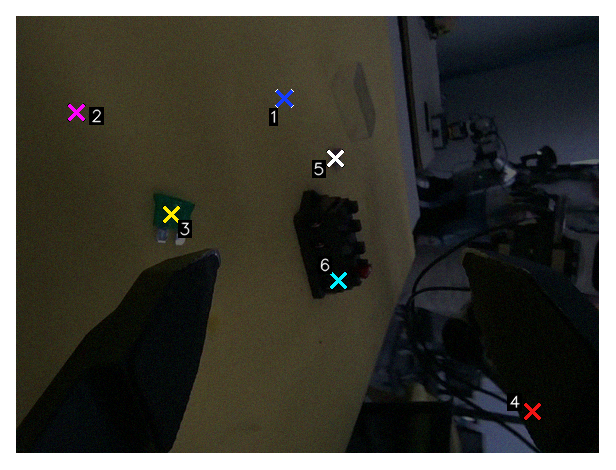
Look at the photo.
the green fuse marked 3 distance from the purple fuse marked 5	19 cm
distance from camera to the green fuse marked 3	14 cm
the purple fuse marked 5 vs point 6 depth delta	6 cm
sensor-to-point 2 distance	12 cm
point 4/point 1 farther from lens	Point 1
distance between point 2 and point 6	18 cm
